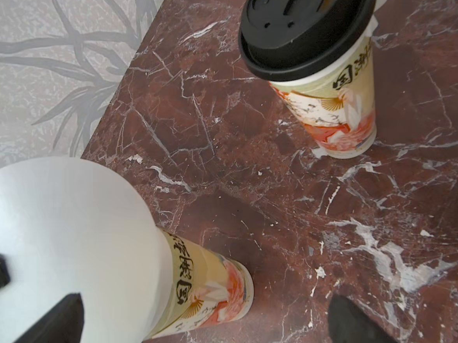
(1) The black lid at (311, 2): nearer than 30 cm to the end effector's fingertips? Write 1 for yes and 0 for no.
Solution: 1
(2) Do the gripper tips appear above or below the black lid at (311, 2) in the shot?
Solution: below
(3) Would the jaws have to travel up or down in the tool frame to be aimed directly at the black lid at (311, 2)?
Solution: up
